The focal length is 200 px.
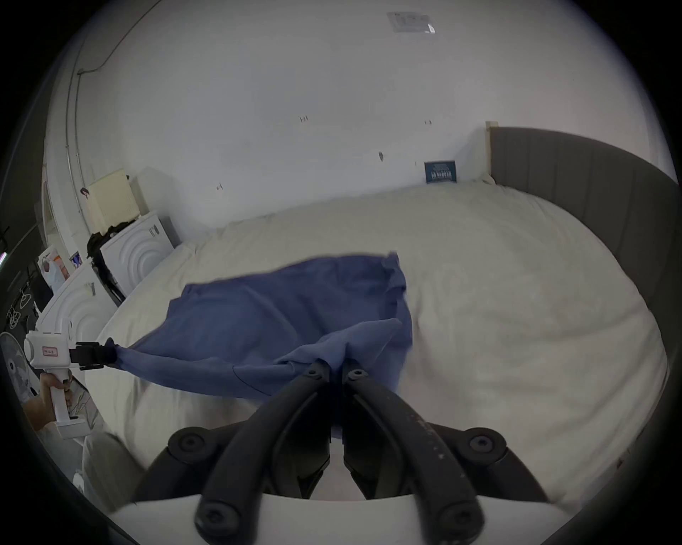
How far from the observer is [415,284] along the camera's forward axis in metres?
0.35

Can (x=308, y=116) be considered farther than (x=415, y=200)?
Yes

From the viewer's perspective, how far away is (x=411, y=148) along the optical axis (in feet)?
2.83

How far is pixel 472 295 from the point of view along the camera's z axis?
289 mm

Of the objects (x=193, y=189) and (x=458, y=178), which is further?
(x=193, y=189)

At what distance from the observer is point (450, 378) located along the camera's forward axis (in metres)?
0.20

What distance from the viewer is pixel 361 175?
978 millimetres

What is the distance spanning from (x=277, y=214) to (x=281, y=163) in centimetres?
29.1

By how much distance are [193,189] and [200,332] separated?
49.02 inches

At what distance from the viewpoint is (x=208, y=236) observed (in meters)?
1.03

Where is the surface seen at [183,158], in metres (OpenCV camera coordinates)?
(-1.065, -0.776, 0.932)

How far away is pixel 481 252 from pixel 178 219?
1.83m

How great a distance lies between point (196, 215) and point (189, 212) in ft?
0.27

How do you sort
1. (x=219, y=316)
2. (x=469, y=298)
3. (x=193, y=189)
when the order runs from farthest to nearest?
(x=193, y=189), (x=219, y=316), (x=469, y=298)

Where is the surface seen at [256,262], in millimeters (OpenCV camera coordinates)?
(-253, -32, 566)

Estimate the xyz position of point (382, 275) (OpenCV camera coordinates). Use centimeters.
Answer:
(7.5, 0.4, 36.2)

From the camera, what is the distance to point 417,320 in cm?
28.7

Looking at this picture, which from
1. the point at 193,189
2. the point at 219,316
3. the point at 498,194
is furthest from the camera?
the point at 193,189

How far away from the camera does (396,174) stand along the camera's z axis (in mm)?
952

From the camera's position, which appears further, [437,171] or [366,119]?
[437,171]

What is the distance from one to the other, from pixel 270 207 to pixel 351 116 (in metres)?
0.69

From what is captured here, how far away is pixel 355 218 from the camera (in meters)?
0.67

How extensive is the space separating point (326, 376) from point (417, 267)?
33.8 centimetres
